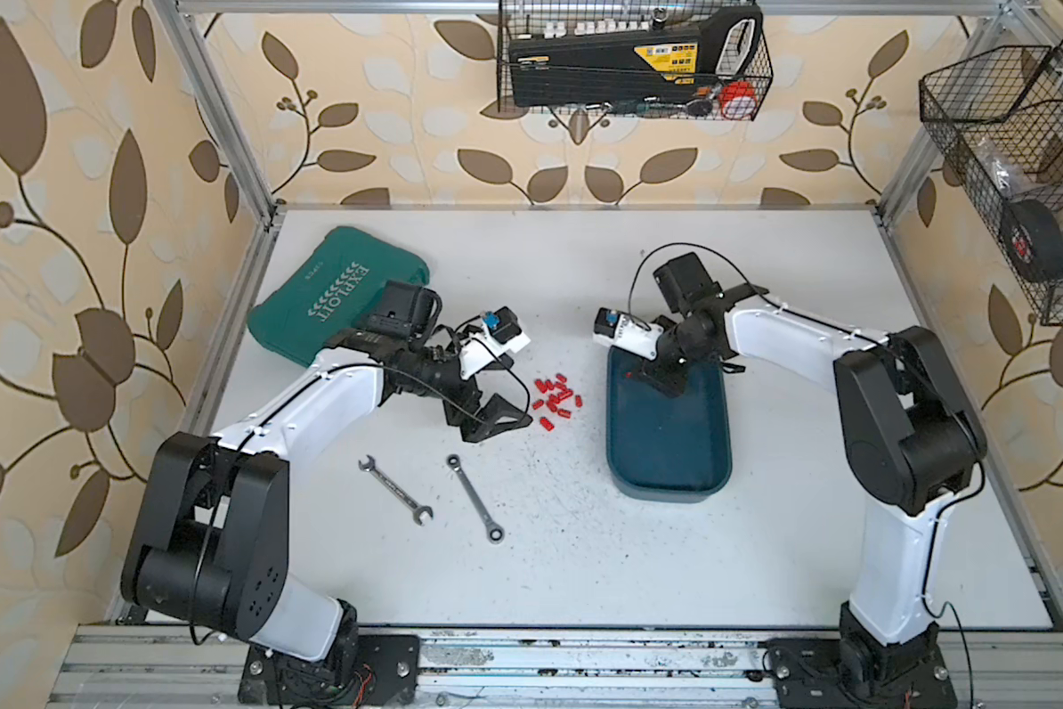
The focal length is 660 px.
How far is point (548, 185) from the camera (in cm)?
122.8
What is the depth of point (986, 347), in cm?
101.0
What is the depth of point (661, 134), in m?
1.14
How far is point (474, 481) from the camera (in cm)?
90.5
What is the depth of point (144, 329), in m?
0.92
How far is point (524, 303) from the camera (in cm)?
107.4
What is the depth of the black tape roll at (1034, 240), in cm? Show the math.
Edges: (1015, 202), (1053, 277)
Actual size ≈ 8.5 cm
Size in pixels = sqrt((1053 - 1015)^2 + (277 - 202)^2) = 84 px
Depth = focal length * actual size / size in pixels = 660 * 8.5 / 84 = 66.8 cm
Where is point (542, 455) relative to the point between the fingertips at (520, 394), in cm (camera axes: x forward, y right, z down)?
8.3, 3.0, 10.3
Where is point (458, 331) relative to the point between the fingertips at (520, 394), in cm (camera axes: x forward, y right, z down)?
-8.8, -7.0, -8.8
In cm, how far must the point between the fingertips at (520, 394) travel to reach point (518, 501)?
16.0
